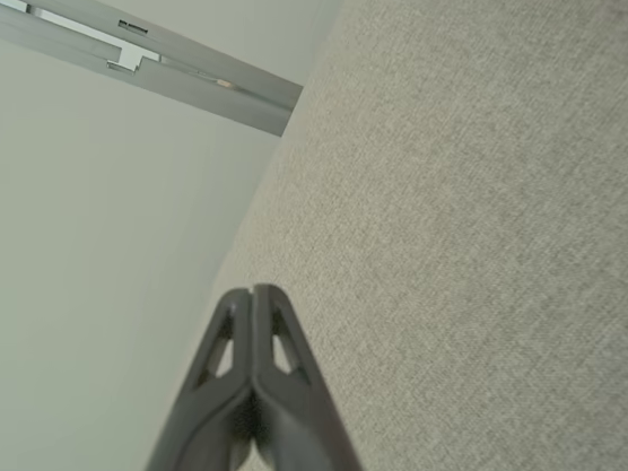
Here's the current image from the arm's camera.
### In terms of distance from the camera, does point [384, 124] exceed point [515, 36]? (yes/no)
Yes

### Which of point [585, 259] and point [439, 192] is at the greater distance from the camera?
Point [439, 192]

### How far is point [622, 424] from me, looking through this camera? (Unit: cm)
15.1 centimetres

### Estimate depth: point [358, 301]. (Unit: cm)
26.0 centimetres

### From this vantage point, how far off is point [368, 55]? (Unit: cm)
33.0 centimetres

